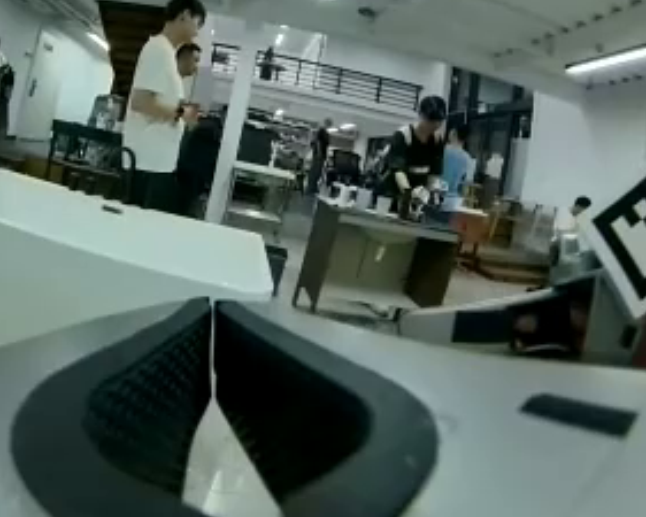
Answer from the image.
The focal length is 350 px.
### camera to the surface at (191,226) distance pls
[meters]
1.545 meters

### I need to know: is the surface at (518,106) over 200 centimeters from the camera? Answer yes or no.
yes

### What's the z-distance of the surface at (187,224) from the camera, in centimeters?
156.0 centimeters

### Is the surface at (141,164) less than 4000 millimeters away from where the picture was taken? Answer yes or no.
yes

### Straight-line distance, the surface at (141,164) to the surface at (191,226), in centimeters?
40.8 centimeters

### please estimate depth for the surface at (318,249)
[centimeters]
216.3 centimeters

